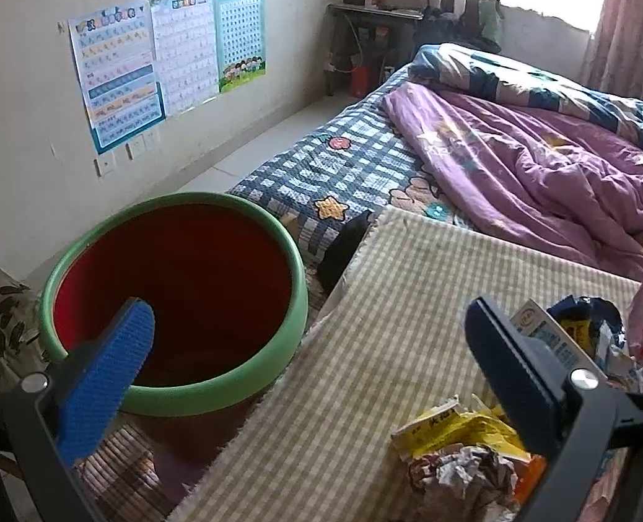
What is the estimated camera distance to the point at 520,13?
6.707ft

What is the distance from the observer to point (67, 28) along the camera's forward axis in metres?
0.950

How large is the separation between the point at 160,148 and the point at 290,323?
1.643 metres

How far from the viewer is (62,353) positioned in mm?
231

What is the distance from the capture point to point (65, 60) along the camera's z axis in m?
1.016

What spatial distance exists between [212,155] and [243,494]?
1.979 metres

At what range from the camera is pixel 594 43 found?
5.982 feet

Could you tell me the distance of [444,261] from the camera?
0.422 m

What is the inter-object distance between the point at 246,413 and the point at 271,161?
3.120ft

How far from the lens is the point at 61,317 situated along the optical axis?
290 mm

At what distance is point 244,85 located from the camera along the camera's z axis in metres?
1.976

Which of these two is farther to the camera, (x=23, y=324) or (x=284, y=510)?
(x=23, y=324)

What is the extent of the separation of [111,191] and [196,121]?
0.580 m

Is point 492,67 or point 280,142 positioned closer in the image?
point 492,67

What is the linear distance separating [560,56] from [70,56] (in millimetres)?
2997

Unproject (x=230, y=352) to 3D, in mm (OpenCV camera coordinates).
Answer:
(-108, 113, 442)

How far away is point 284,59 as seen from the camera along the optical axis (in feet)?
7.157

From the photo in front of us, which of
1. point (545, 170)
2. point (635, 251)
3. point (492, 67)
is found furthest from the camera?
point (492, 67)

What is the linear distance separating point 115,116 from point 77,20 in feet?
1.493

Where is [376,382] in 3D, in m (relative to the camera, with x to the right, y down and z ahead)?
(0.047, 0.107, 0.319)

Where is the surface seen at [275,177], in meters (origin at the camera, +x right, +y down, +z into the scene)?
(-0.134, -0.241, 1.082)

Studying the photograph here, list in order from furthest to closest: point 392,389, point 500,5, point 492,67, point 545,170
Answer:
point 500,5, point 492,67, point 545,170, point 392,389

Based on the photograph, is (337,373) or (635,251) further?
(635,251)
